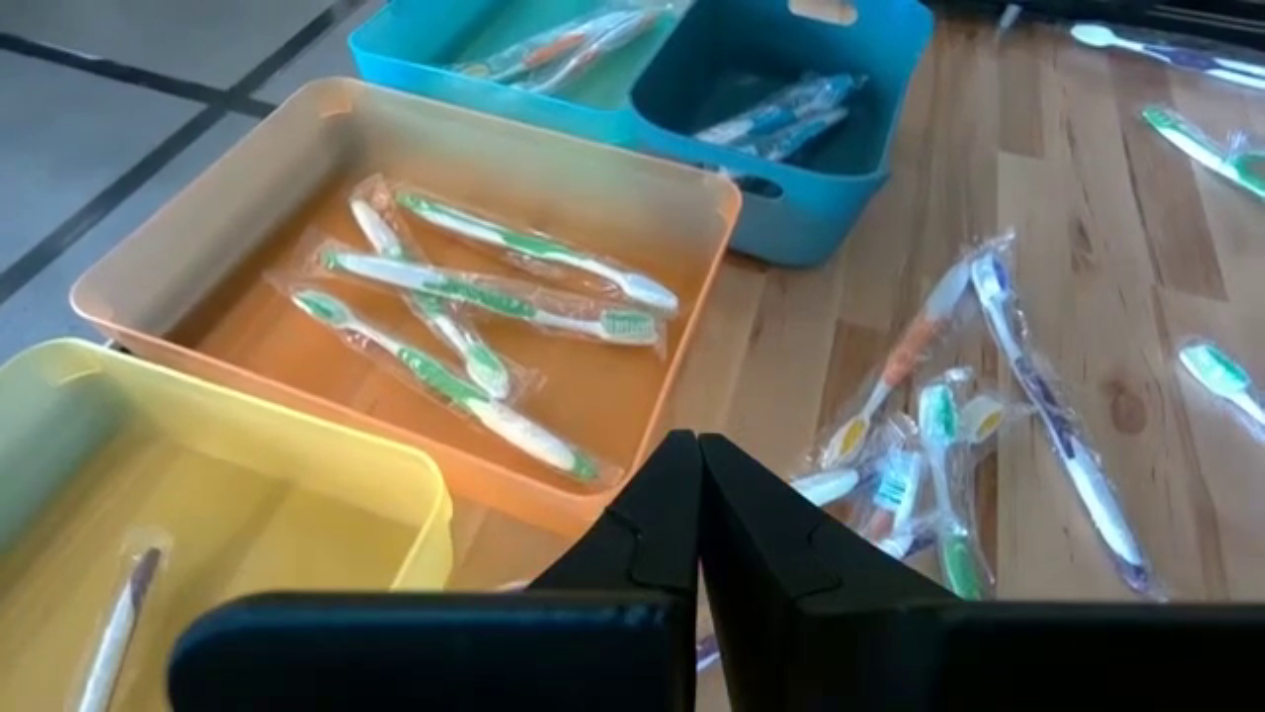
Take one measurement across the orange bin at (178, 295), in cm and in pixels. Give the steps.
Physical size ≈ 26.0 cm
Edges: (178, 194), (676, 367)
Size in the image = √((676 - 178)² + (367 - 194)²) = 527 px
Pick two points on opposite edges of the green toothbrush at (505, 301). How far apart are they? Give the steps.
Physical size ≈ 18.8 cm
Edges: (323, 263), (658, 334)
Size in the image = √((658 - 323)² + (334 - 263)²) = 342 px
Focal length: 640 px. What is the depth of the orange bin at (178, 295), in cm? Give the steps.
Depth = focal length · physical size / size in the image = 640 · 26.0 / 527 = 31.6 cm
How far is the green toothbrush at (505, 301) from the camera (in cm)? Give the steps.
Depth = focal length · physical size / size in the image = 640 · 18.8 / 342 = 35.2 cm
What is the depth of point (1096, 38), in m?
0.526
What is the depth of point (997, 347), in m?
0.344
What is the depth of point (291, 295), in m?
0.344
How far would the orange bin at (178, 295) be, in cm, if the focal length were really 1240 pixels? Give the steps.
Depth = focal length · physical size / size in the image = 1240 · 26.0 / 527 = 61.2 cm
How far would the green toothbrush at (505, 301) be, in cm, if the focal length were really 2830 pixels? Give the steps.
Depth = focal length · physical size / size in the image = 2830 · 18.8 / 342 = 155.6 cm
